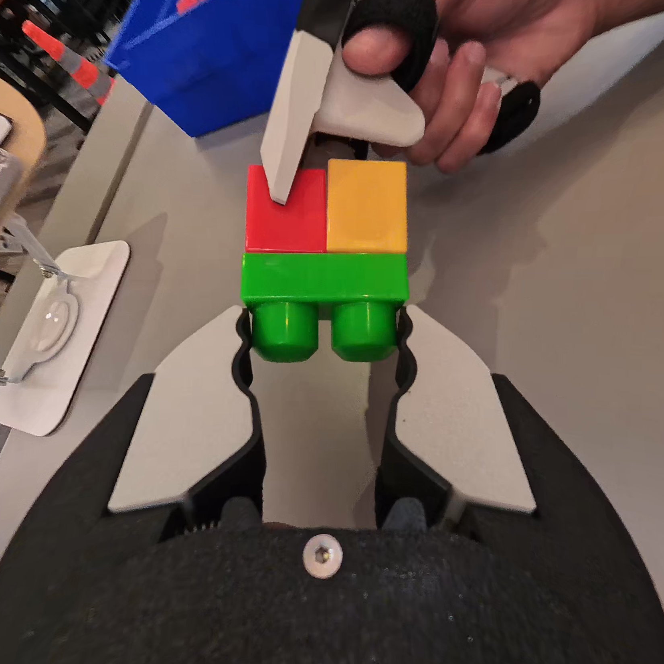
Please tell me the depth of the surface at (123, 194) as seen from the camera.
17 in
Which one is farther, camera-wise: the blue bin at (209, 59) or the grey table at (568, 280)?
The blue bin
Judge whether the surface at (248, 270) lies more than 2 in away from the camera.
Yes
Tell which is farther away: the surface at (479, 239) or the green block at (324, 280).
The surface at (479, 239)
